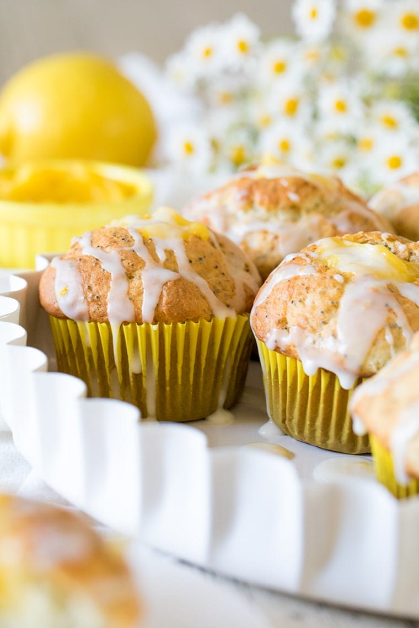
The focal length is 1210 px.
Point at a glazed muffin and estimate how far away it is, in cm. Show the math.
Location: (154, 315)
Opposite edges: (54, 259), (247, 366)
Apparent size = sqrt((247 - 54)^2 + (366 - 259)^2) = 221 px
Actual size ≈ 7.2 cm
Depth = focal length * actual size / apparent size = 1210 * 7.2 / 221 = 39.4 cm
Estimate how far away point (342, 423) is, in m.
0.38
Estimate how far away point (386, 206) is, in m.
0.48
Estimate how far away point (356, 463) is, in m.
0.37
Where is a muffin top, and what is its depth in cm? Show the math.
Location: (149, 274)
Opposite edges: (41, 277), (256, 270)
Apparent size = sqrt((256 - 41)^2 + (277 - 270)^2) = 215 px
Actual size ≈ 7.0 cm
Depth = focal length * actual size / apparent size = 1210 * 7.0 / 215 = 39.4 cm
